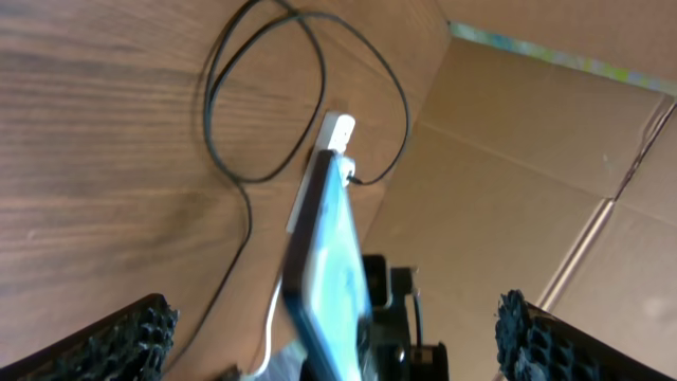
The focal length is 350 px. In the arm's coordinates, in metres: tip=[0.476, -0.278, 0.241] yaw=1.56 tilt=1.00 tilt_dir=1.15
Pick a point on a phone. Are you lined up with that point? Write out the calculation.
Phone: pixel (325, 290)
Spot straight below the gripper: (296, 285)
Offset right in the image ≈ 0.011 m
Offset up in the image ≈ -0.017 m
Image right, in the arm's axes = (cos(yaw), sin(yaw)) = (cos(1.56), sin(1.56)) = (0.011, 1.000)
Image up, in the arm's axes = (-sin(yaw), cos(yaw)) = (-1.000, 0.011)
Move = offset right · image right + offset up · image up = 0.011 · (0.011, 1.000) + (-0.017) · (-1.000, 0.011) = (0.017, 0.011) m
Goal = tip + move = (0.476, -0.278) + (0.017, 0.011) = (0.493, -0.267) m
Length of the move = √(0.017² + 0.011²) = 0.02025 m
Lined up (within 0.02 m)? 0.02025 ≥ 0.02, so no
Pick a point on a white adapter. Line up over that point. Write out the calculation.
White adapter: pixel (336, 127)
Spot straight below the gripper: (296, 285)
Offset right in the image ≈ 0.305 m
Offset up in the image ≈ -0.203 m, after correcting for the viewing angle (in raw pixels, the point is above the landing spot)
Image right, in the arm's axes = (cos(yaw), sin(yaw)) = (cos(1.56), sin(1.56)) = (0.011, 1.000)
Image up, in the arm's axes = (-sin(yaw), cos(yaw)) = (-1.000, 0.011)
Move = offset right · image right + offset up · image up = 0.305 · (0.011, 1.000) + (-0.203) · (-1.000, 0.011) = (0.206, 0.303) m
Goal = tip + move = (0.476, -0.278) + (0.206, 0.303) = (0.682, 0.025) m
Length of the move = √(0.206² + 0.303²) = 0.366 m
Already lined up (within 0.02 m)? 0.366 ≥ 0.02, so no
